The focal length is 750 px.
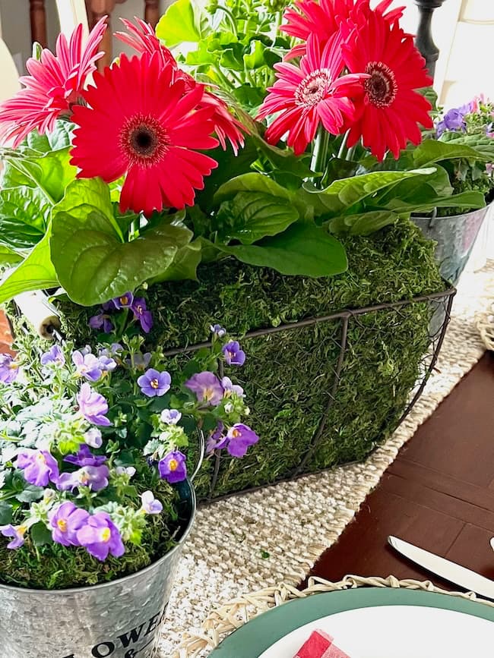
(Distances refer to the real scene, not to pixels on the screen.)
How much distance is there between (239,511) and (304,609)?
175 millimetres

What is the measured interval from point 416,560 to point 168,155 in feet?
1.12

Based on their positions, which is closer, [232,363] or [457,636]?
[457,636]

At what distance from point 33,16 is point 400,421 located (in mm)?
1956

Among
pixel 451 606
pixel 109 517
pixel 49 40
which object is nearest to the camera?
pixel 109 517

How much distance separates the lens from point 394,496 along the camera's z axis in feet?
2.12

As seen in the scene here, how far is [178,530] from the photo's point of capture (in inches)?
17.2

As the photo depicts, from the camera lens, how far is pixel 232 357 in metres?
0.52

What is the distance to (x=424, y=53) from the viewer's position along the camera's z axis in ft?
3.09

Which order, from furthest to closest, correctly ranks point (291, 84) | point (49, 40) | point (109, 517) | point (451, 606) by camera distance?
point (49, 40) > point (291, 84) > point (451, 606) > point (109, 517)

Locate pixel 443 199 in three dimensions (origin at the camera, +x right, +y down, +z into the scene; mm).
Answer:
(161, -106, 615)

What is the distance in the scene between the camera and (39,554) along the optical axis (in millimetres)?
390

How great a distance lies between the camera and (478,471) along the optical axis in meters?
0.68

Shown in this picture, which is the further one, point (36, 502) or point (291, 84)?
point (291, 84)

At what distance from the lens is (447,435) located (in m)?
0.73

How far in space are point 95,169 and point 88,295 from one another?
0.26 feet

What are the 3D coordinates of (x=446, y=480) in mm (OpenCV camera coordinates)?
(177, 135, 667)

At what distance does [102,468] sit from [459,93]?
177 centimetres

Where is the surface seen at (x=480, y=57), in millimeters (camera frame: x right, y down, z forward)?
(574, -668, 1846)

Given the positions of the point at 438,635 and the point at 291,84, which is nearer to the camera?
the point at 438,635

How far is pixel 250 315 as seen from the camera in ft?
1.84

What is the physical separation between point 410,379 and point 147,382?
31cm

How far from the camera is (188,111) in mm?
465
